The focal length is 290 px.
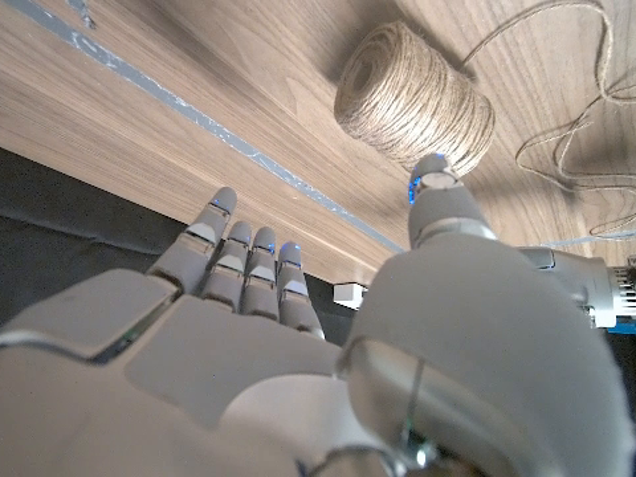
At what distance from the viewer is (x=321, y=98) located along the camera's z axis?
0.270 meters

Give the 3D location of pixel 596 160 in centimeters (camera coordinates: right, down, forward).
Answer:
(27.5, -7.1, 33.1)

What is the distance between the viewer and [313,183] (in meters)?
0.391

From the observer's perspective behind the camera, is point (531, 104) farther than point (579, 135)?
No

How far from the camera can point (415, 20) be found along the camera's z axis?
0.211 m

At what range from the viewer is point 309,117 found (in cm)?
28.9

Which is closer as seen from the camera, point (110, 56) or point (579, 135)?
point (110, 56)

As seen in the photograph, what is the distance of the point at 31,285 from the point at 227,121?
33.5 centimetres

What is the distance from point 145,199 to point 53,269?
15.6 cm

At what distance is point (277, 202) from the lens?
440 mm

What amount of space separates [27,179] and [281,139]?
36.5cm

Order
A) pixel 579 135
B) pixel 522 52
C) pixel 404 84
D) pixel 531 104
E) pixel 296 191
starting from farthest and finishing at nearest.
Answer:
pixel 296 191 > pixel 579 135 > pixel 531 104 > pixel 522 52 > pixel 404 84

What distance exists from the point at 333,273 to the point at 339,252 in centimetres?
14.7

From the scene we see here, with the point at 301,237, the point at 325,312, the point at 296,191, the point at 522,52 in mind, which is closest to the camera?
the point at 522,52

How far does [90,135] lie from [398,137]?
0.346 meters

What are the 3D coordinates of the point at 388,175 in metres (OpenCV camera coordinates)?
(0.082, -0.069, 0.367)

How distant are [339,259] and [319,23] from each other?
1.548ft

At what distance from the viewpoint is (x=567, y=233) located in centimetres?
47.4

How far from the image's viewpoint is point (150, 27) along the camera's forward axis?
0.703ft

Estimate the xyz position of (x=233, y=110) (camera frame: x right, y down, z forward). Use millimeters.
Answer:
(-84, -115, 284)

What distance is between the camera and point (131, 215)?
1.502 feet

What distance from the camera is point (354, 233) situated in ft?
1.713

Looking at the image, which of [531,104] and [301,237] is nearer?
[531,104]
